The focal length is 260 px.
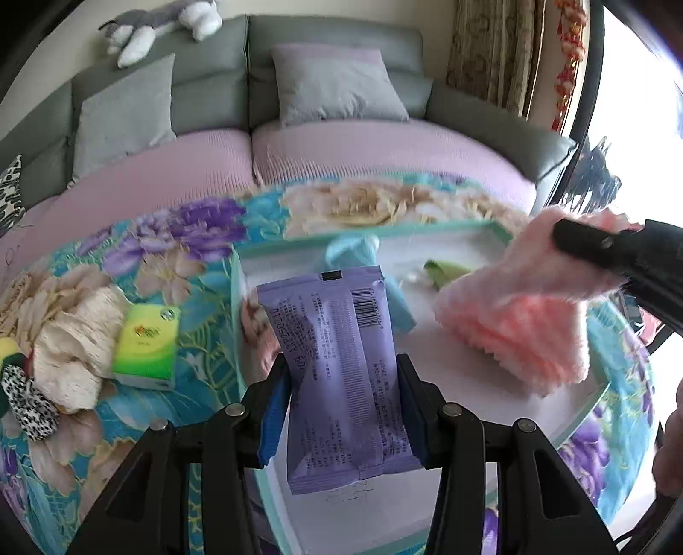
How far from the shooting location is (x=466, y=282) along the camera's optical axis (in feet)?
0.511

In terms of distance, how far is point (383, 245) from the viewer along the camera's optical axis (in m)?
0.249

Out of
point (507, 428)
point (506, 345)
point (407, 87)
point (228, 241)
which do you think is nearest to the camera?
point (507, 428)

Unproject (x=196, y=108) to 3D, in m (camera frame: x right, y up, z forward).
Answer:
(-0.476, 0.614, 0.609)

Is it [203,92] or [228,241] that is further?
[203,92]

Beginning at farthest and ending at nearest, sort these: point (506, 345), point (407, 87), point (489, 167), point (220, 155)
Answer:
point (407, 87) > point (489, 167) > point (220, 155) > point (506, 345)

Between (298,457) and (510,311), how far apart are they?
0.501ft

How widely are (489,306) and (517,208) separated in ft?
1.122

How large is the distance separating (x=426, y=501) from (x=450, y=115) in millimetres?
1143

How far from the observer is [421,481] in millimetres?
128

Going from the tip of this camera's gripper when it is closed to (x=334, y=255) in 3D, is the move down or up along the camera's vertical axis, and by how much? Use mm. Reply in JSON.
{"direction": "up", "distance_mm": 57}

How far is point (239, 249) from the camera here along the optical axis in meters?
0.206

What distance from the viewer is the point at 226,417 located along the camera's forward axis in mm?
74

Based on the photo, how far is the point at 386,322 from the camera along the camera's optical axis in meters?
0.116

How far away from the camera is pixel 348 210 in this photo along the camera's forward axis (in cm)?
31.0

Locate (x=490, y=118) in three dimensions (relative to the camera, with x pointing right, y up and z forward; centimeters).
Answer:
(55.1, 64.3, 68.5)

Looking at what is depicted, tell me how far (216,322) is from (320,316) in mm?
126

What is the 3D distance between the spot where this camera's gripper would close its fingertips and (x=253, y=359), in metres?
0.058

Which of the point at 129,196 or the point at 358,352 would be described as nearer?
the point at 358,352

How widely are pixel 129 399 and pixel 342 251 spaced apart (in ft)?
0.635

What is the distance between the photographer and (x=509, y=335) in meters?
0.155

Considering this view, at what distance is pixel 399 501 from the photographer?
0.393 ft

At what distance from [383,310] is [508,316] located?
0.100m

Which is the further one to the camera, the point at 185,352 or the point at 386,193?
the point at 386,193

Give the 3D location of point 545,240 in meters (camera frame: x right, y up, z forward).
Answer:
(0.114, 0.030, 0.110)

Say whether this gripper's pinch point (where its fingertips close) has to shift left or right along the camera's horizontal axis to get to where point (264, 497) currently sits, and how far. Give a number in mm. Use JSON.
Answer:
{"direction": "left", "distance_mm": 38}

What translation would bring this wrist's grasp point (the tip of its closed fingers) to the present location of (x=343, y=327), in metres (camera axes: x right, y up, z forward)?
(0.002, 0.020, -0.020)
